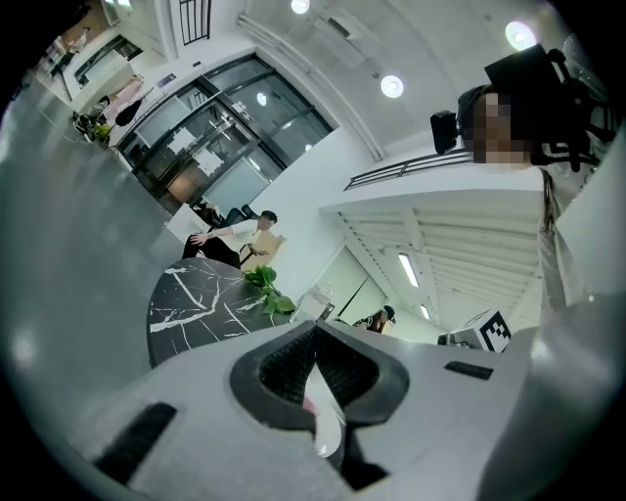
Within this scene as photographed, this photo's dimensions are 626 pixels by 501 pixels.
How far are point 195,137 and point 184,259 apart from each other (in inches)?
147.50

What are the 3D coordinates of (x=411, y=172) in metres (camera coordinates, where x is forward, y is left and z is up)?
(2.126, -1.688, 1.348)

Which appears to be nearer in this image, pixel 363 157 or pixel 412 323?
pixel 363 157

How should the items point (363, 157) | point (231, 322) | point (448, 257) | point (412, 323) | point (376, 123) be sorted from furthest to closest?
point (412, 323) > point (363, 157) > point (376, 123) > point (448, 257) > point (231, 322)

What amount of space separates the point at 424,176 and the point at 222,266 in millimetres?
2282

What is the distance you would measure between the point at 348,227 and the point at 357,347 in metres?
4.004

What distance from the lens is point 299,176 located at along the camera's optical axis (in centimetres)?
312.9

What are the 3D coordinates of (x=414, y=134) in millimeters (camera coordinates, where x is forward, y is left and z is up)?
(2527, -2335, 2701)

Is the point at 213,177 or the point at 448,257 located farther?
the point at 213,177

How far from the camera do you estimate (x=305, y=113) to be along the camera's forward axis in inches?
123.44

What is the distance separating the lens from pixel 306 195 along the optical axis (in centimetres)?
325.6

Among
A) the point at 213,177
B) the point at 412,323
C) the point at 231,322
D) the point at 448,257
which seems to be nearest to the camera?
the point at 231,322

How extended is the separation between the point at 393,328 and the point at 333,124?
7160 millimetres

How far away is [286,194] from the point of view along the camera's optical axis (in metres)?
3.061

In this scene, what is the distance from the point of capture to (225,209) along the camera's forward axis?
9.241 feet

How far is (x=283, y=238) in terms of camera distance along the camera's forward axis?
123.03 inches

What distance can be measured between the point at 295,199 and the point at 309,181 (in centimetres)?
54.8

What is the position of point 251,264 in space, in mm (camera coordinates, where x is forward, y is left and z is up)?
(2828, 1244, -291)

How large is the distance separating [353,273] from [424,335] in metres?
3.562

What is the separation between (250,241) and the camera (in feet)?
5.824

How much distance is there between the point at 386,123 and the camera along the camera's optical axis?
9.113 ft

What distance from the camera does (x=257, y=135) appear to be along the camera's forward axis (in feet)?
9.032
